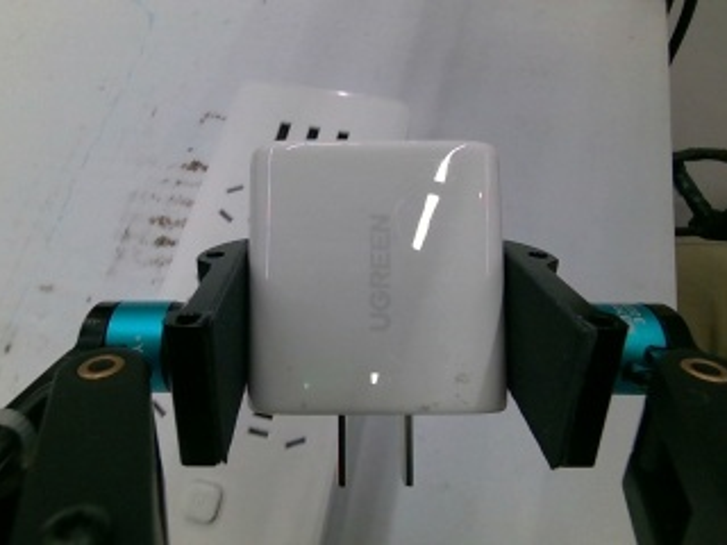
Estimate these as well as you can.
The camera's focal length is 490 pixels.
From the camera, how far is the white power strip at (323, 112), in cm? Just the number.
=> 23.3
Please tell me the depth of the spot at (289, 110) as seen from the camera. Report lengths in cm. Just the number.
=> 23.3
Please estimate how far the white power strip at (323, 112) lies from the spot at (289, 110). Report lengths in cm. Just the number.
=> 1.6
